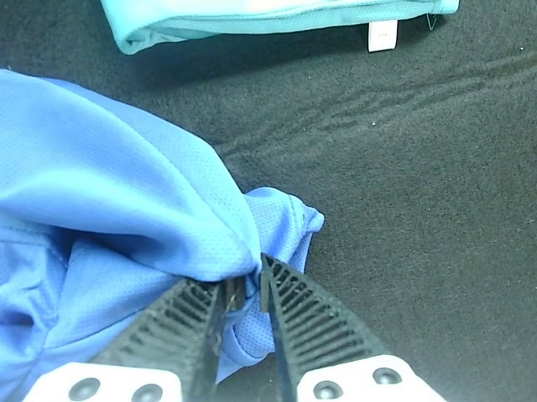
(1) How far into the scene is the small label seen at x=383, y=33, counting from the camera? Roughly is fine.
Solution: 7 in
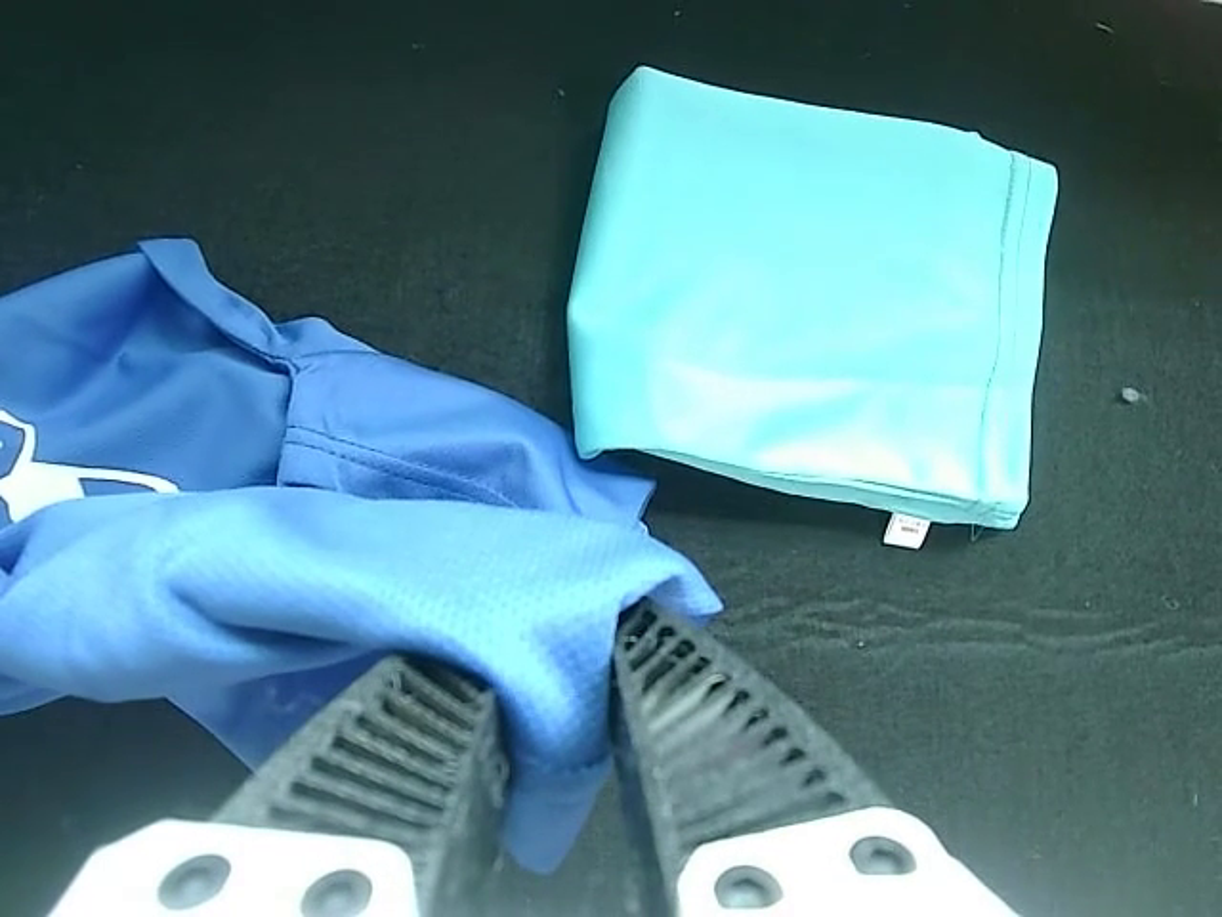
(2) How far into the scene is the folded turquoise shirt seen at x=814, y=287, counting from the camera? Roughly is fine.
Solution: 12 in
